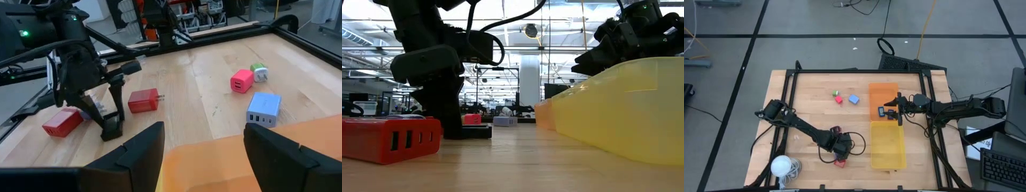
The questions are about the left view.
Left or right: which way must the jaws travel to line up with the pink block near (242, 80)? Right.
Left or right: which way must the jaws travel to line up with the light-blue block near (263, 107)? Right.
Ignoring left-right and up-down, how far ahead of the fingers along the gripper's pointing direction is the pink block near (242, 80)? Roughly 26.1 cm.
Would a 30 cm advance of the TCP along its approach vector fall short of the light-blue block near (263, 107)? No.
